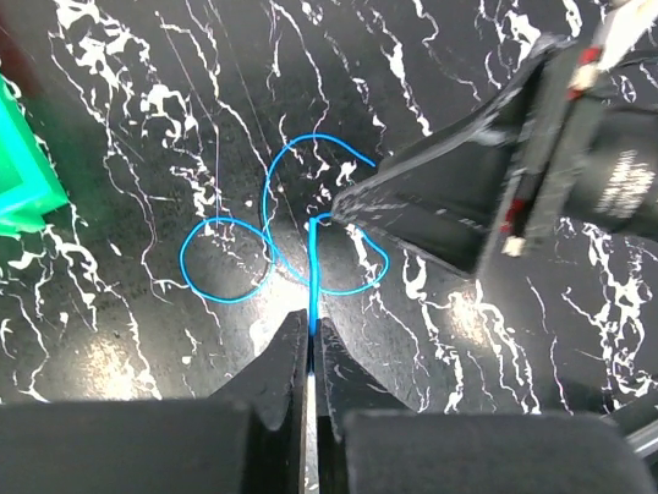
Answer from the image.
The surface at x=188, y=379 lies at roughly 35.0 cm from the camera.
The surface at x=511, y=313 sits 41.3 cm from the camera.
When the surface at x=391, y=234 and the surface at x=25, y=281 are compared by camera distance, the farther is the surface at x=25, y=281.
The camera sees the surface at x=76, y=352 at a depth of 33.3 cm.
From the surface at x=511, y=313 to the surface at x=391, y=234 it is 22.7 cm.
